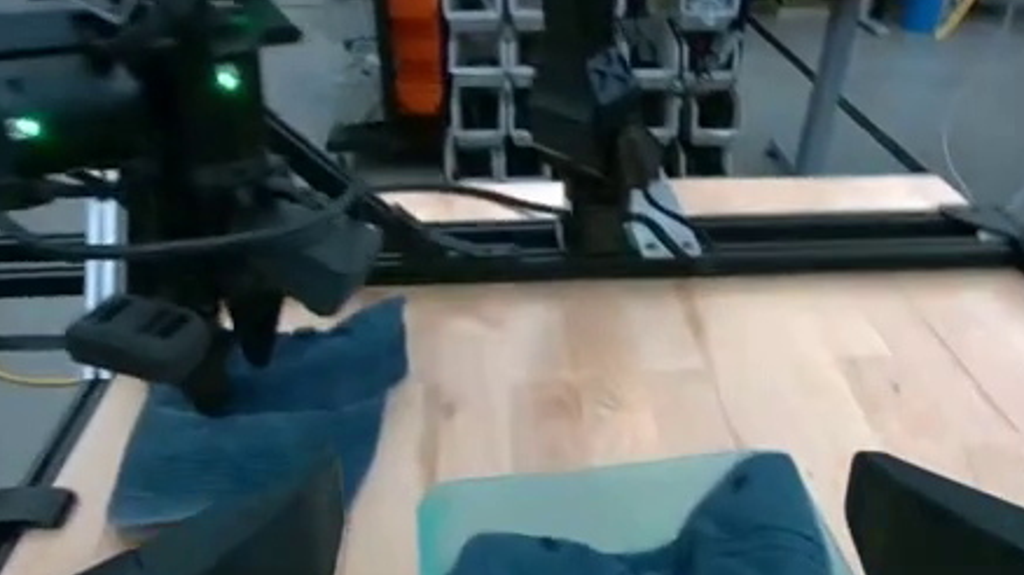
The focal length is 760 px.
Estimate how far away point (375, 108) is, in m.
2.777
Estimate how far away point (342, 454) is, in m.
0.451
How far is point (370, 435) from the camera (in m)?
0.475
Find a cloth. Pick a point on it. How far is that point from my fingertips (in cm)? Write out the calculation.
Where the fingertips would meet: pixel (590, 484), depth ≈ 10.9 cm
Cloth: pixel (204, 459), depth ≈ 41.5 cm
Ahead = object depth − fingertip depth = 41.5 − 10.9 = 30.6 cm
Right of the fingertips ≈ -18.3 cm
Down from the fingertips ≈ 3.9 cm
Straight-line distance = √(ahead² + right² + down²) = √(30.6² + (-18.3)² + 3.9²) = 35.9 cm
